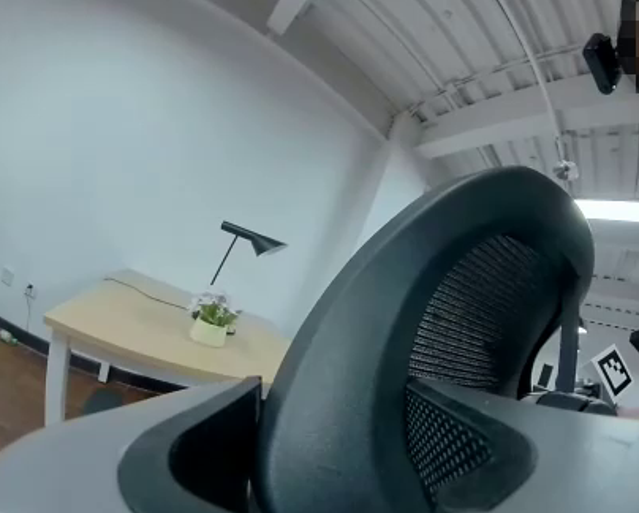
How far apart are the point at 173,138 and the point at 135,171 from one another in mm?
303

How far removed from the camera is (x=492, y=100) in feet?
4.695

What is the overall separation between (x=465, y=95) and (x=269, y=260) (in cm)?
205.6

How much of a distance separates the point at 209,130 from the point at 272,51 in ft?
2.686

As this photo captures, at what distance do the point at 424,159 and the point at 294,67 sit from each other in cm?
141.0

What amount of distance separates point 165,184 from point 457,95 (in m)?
2.272

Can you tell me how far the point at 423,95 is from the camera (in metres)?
1.775

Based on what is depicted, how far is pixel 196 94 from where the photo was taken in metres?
1.287

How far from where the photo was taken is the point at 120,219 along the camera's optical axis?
3.789 ft

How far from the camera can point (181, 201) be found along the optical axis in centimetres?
133.1

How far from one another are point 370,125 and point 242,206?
4.227 feet

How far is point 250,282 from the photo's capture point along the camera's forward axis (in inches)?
63.11

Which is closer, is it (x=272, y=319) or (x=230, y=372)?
(x=230, y=372)

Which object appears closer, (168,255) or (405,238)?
(405,238)

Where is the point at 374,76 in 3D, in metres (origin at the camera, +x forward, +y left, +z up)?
(1.803, -0.469, 1.591)

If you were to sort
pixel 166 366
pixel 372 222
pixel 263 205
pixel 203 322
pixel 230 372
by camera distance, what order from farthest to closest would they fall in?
1. pixel 372 222
2. pixel 263 205
3. pixel 203 322
4. pixel 230 372
5. pixel 166 366

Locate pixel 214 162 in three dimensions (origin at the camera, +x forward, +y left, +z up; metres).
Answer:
(1.409, 0.671, 0.606)

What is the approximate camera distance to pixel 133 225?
1198mm

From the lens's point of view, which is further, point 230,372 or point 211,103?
point 211,103

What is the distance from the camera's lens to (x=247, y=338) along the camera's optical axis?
40.46 inches

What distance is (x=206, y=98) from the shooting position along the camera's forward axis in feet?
4.339

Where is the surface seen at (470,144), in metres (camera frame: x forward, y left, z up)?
(1.638, -1.209, 0.916)

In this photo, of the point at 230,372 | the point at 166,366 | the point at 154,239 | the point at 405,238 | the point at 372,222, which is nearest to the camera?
the point at 405,238
